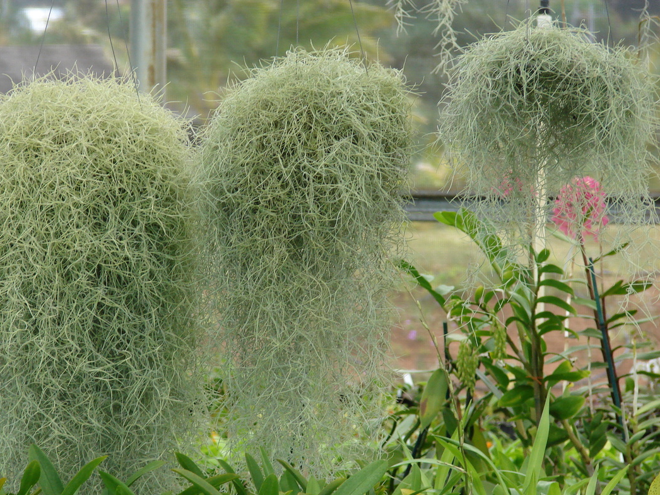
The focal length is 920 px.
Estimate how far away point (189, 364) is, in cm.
167.9
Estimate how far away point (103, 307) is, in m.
1.591
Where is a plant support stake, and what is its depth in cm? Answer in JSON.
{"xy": [606, 343], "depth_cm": 202.7}
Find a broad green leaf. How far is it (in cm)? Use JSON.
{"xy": [536, 461], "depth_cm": 168.0}
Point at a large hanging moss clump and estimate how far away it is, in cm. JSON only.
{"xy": [74, 276], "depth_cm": 156.9}
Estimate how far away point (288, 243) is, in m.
1.548
